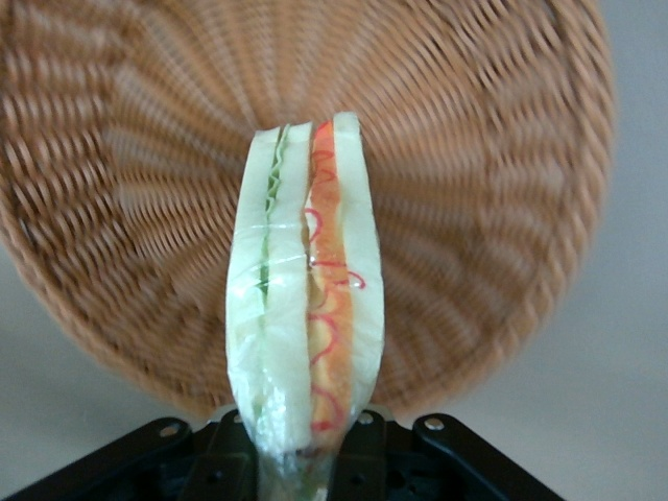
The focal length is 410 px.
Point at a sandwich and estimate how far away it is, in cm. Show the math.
Position in the image: (305, 303)
Edges: (225, 306), (383, 306)
Size in the image = 383 − 225 = 158 px
Physical size ≈ 4.6 cm
Depth = focal length × physical size ÷ size in the image = 410 × 4.6 ÷ 158 = 11.9 cm
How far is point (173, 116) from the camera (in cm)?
22.0
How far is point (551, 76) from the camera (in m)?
0.175
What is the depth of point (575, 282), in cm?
24.8
